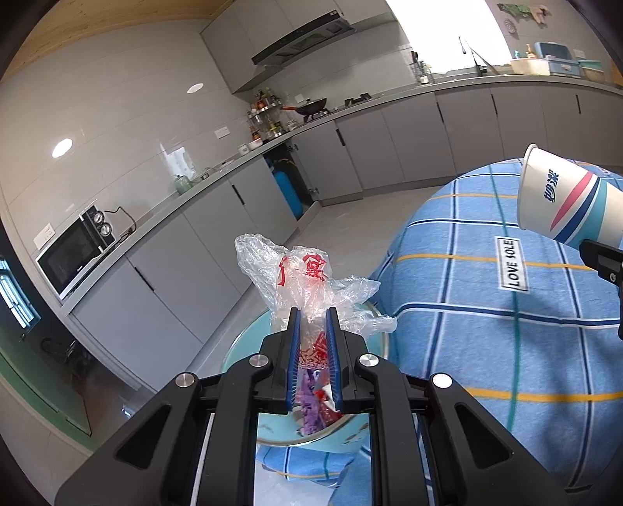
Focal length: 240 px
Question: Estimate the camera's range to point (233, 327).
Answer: Looks like 1383 millimeters.

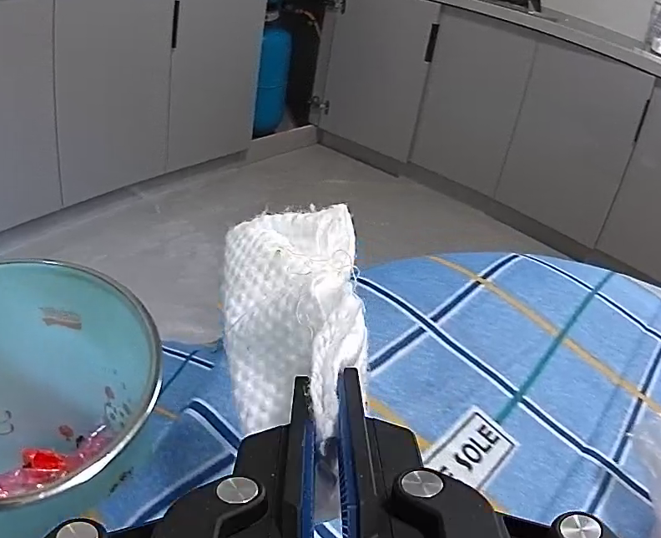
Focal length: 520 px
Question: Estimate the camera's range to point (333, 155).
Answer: Looks like 2245 millimeters.

